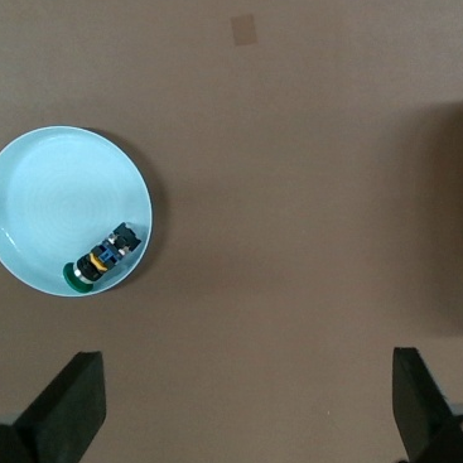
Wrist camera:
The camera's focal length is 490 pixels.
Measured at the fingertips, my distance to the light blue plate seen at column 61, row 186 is 44 centimetres.
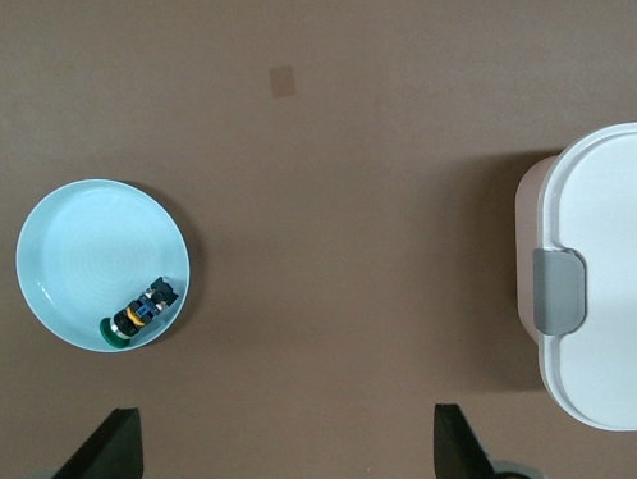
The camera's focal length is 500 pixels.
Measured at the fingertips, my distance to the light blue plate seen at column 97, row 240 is 44 centimetres.
